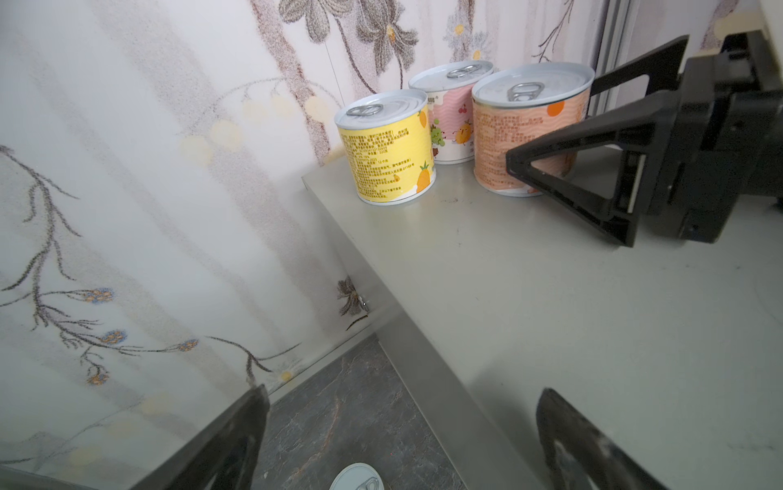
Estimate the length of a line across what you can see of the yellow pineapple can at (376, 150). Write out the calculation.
Physical size ≈ 6.7 cm
Edges: (346, 156), (431, 141)
Size in the image = √((431 − 346)² + (156 − 141)²) = 86 px
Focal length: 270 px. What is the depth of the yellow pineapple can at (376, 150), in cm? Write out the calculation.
Distance = focal length × physical size ÷ size in the image = 270 × 6.7 ÷ 86 = 21.0 cm
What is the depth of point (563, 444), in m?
0.08
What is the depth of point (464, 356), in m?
0.12
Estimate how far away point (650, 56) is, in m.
0.17
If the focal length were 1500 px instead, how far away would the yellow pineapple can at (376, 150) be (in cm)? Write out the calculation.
Distance = focal length × physical size ÷ size in the image = 1500 × 6.7 ÷ 86 = 116.9 cm
